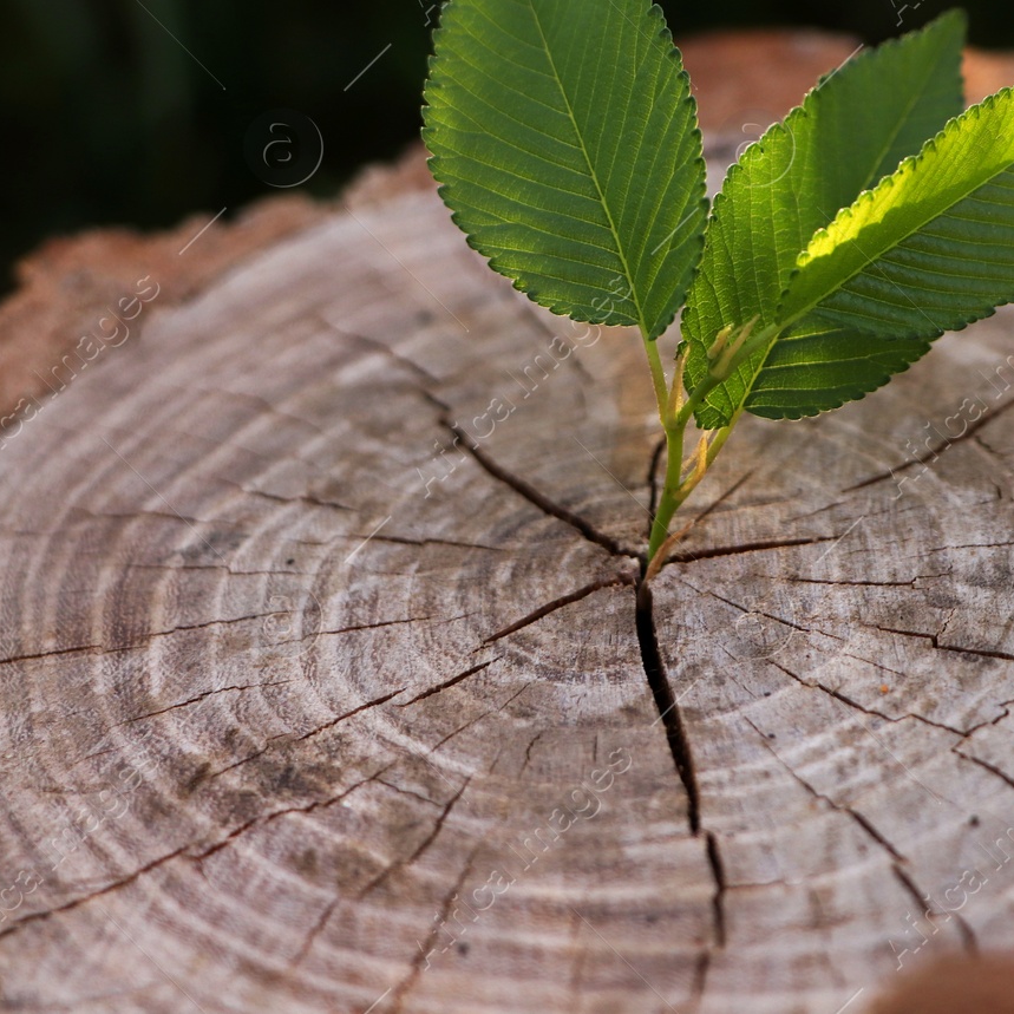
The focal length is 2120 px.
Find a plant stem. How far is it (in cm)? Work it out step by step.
Pixel: (675, 438)
Opposite edges: (645, 579), (764, 329)
Apparent span = sqrt((764 - 645)^2 + (579 - 329)^2) = 277 px
Physical span ≈ 3.2 cm
Depth = focal length * physical span / apparent span = 2120 * 3.2 / 277 = 24.5 cm
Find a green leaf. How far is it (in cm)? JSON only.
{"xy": [566, 123], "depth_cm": 24.5}
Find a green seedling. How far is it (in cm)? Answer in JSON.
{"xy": [784, 211], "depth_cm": 24.8}
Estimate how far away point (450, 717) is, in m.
0.241
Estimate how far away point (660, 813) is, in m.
0.230
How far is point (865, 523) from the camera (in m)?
0.259
